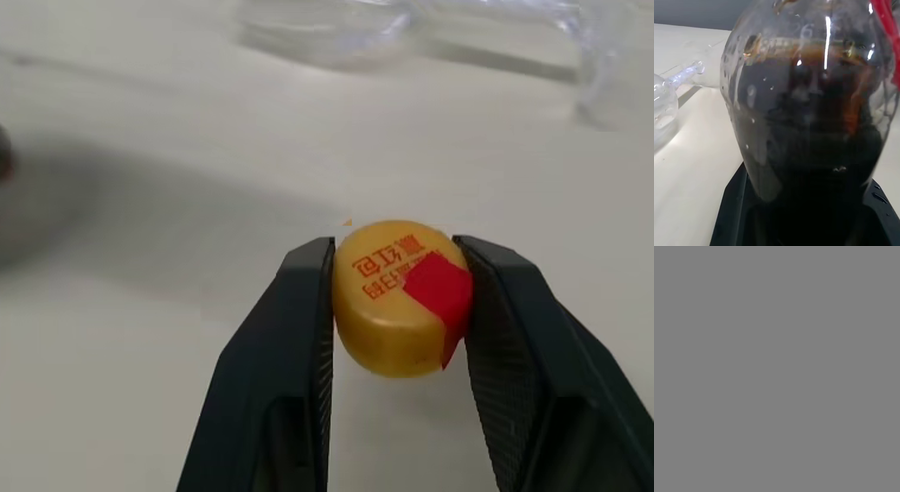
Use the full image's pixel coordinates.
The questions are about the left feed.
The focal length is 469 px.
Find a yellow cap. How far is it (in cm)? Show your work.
Position in the image: (393, 296)
Edges: (401, 220), (401, 377)
Size in pixels = 377 − 220 = 157 px
True size ≈ 2.9 cm
Distance from the camera = focal length × true size ÷ size in pixels = 469 × 2.9 ÷ 157 = 8.7 cm
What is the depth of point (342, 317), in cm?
8.2
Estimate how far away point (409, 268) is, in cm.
8.4
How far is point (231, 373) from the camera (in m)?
0.063
